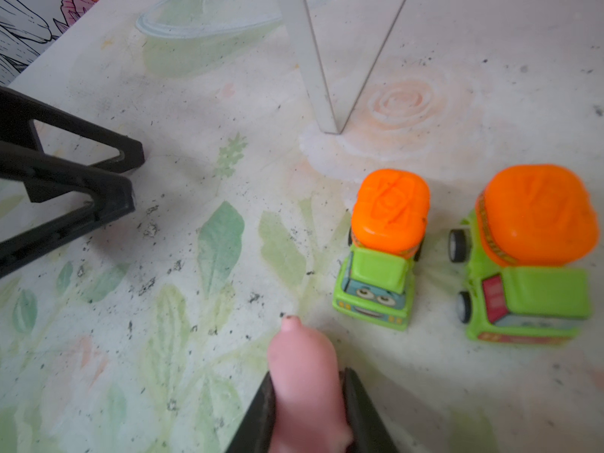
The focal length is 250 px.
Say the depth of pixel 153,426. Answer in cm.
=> 11.4 cm, roughly.
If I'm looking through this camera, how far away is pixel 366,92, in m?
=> 0.161 m from the camera.
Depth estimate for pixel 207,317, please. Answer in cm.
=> Looks like 12.9 cm.
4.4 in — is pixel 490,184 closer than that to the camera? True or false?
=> True
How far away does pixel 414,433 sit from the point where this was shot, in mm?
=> Looks like 84 mm.
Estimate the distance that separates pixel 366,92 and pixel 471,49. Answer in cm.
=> Estimated: 6.3 cm.
